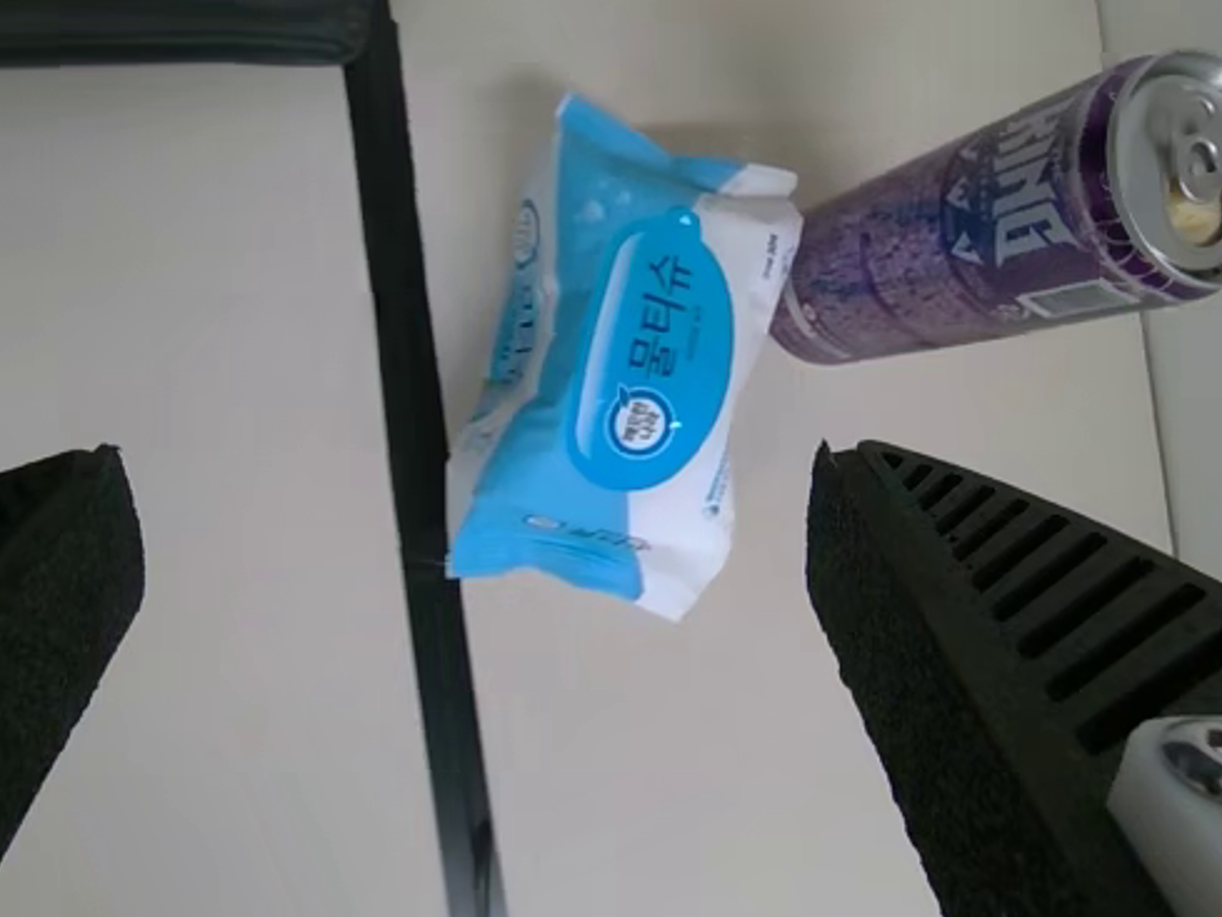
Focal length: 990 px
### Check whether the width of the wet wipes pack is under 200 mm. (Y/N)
Y

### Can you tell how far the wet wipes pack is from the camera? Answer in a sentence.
The distance between the camera and the wet wipes pack comes out to 280 mm.

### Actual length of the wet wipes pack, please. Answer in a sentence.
At its longest, the wet wipes pack measures roughly 137 mm.

